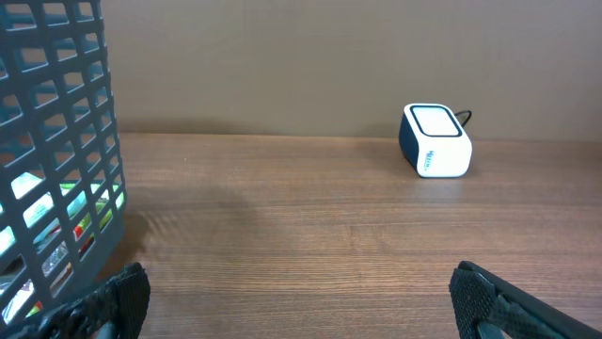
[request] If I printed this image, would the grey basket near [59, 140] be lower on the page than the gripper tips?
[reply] No.
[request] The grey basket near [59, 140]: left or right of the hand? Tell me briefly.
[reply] left
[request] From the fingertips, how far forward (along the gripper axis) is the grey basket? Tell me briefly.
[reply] Around 5.5 inches to go.
